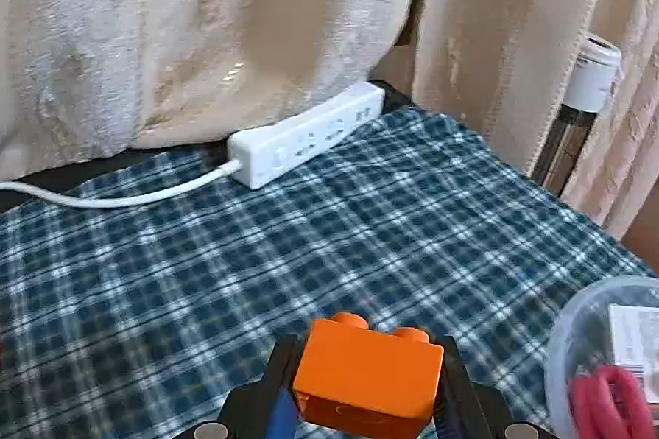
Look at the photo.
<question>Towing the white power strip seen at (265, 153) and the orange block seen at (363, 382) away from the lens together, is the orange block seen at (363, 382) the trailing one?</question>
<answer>yes</answer>
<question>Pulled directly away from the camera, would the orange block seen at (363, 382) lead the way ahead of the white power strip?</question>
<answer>no</answer>
